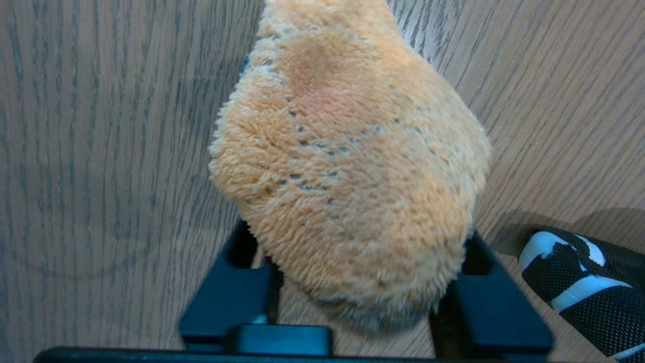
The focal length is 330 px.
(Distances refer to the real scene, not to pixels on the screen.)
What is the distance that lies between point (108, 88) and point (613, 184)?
36.2 centimetres

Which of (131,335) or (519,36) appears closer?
(519,36)

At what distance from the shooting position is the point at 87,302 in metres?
0.267

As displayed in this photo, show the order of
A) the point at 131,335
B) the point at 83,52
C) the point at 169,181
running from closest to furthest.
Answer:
1. the point at 83,52
2. the point at 169,181
3. the point at 131,335

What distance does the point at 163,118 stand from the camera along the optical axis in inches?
7.69

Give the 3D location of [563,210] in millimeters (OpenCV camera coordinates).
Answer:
(196, 26, 267)

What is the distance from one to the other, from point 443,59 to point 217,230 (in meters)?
0.192

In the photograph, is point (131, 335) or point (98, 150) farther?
point (131, 335)

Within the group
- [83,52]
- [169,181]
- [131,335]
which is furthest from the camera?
[131,335]

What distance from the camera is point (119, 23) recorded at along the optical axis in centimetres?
16.8

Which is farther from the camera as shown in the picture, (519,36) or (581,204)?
(581,204)

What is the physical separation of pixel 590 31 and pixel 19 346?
49.6 centimetres

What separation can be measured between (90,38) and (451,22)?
0.197 m

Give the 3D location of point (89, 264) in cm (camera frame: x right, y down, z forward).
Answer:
(-18.0, 6.5, 24.9)

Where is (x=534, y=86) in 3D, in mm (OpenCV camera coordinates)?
(138, -61, 214)

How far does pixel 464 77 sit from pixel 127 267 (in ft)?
0.925

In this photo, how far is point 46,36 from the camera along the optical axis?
168mm

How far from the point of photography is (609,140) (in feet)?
0.780

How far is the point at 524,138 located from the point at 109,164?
11.11 inches

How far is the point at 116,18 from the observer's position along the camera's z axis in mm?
167

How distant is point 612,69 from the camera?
21.2cm

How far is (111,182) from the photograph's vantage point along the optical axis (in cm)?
21.6

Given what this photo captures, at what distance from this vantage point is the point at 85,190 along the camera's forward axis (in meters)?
0.218
